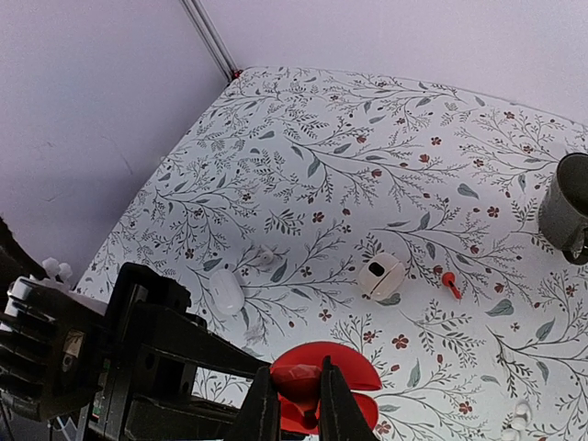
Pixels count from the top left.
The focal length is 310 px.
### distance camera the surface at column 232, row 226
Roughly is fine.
467 mm

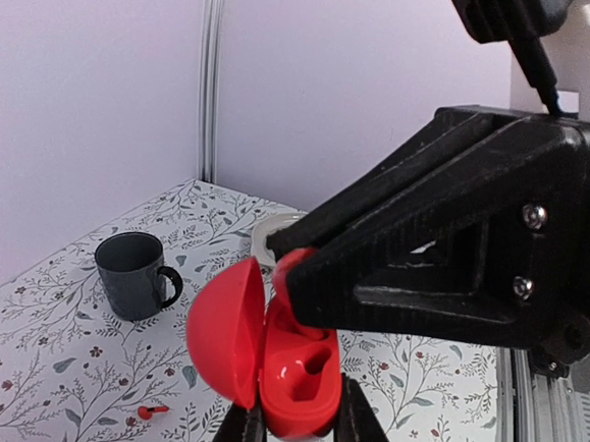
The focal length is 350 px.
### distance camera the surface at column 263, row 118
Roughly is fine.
744 mm

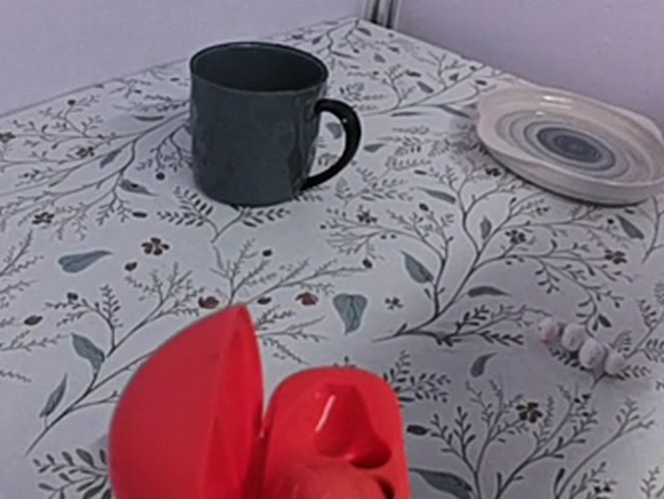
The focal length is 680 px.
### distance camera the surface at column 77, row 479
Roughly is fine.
269 mm

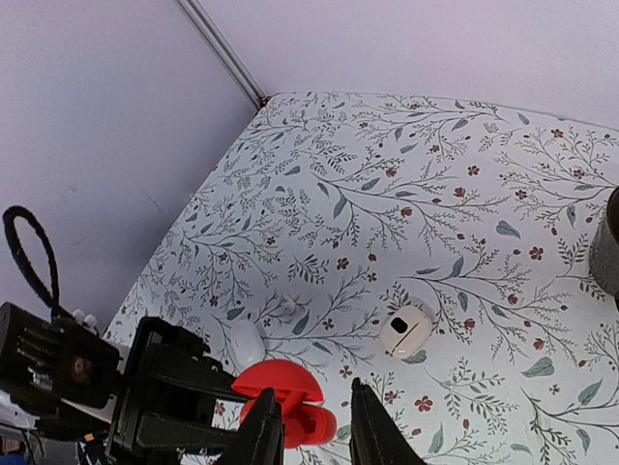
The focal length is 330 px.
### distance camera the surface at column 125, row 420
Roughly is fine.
149 mm

